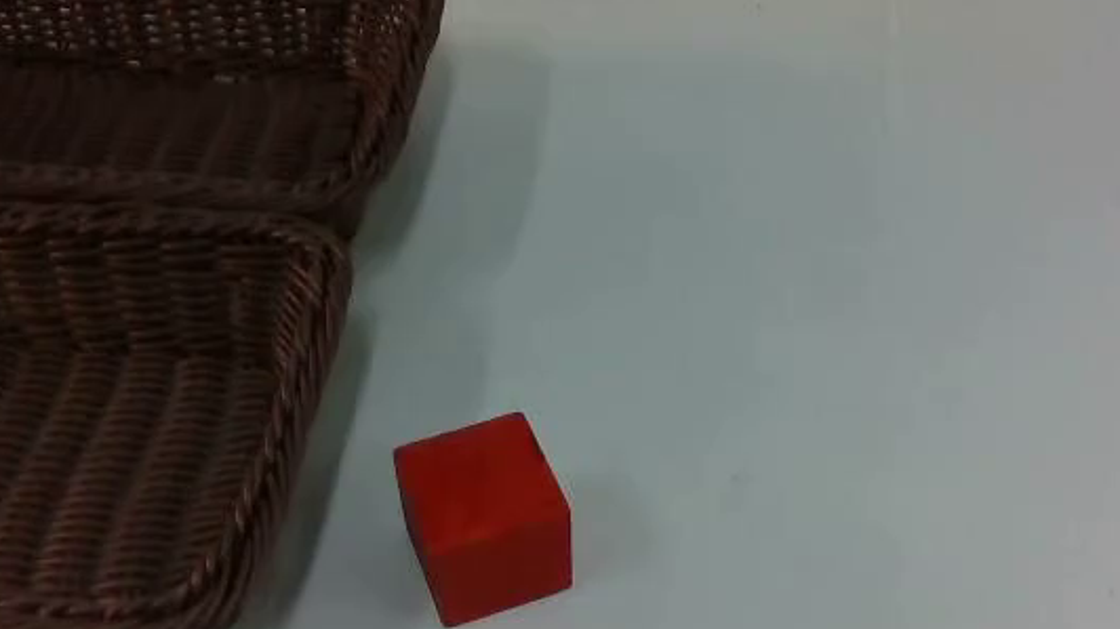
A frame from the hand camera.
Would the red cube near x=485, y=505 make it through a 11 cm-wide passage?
Yes
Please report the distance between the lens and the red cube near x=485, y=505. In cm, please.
43.1 cm
